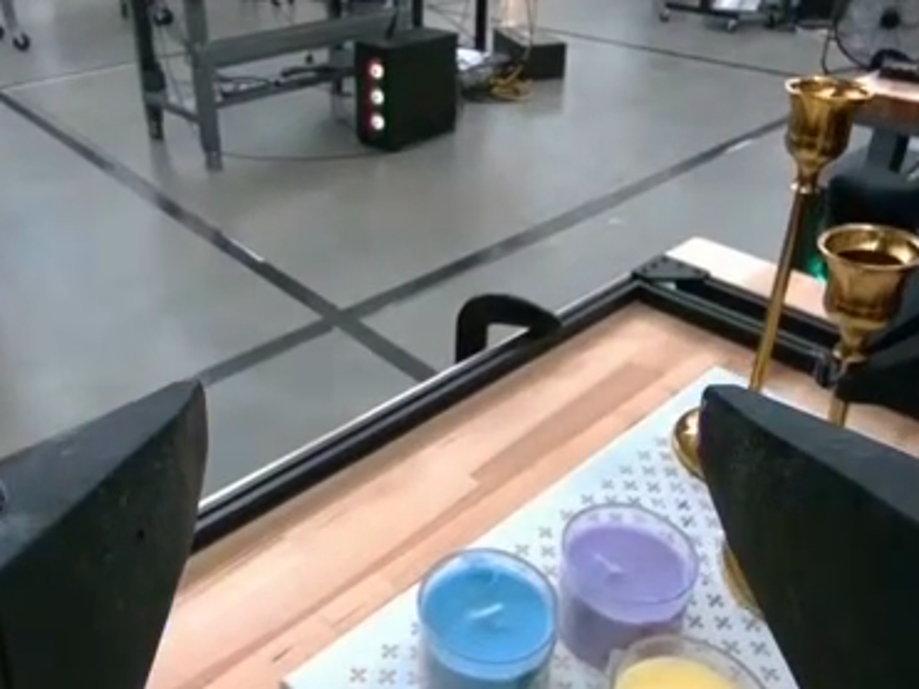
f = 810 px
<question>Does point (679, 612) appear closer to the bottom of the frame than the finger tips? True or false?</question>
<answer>True.</answer>
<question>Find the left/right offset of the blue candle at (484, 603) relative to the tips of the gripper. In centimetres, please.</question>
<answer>Maybe 2.9cm to the right.</answer>
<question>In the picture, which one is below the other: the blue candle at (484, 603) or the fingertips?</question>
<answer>In the picture, the blue candle at (484, 603) is below the fingertips.</answer>
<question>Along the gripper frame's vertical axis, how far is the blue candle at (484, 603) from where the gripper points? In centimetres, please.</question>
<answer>The up/down move of the end effector in its own frame that lines it up with the blue candle at (484, 603) is 15.5cm down.</answer>
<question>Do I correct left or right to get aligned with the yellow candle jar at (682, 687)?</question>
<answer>Right, that's it.</answer>
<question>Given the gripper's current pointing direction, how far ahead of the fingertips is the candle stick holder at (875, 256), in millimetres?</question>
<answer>Roughly 170mm ahead of the tips.</answer>
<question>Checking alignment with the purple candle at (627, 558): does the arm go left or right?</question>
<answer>The purple candle at (627, 558)? right.</answer>
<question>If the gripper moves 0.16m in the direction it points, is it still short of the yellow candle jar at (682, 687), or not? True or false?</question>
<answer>False.</answer>
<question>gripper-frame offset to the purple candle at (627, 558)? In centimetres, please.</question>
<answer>The TCP reaches the purple candle at (627, 558) after a tool-frame translation of 8.7cm to the right, 15.0cm down and 16.2cm forward.</answer>
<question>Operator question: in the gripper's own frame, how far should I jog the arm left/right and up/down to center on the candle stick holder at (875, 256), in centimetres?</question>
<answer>The gripper should go 16.3cm to the right and 2.9cm down.</answer>
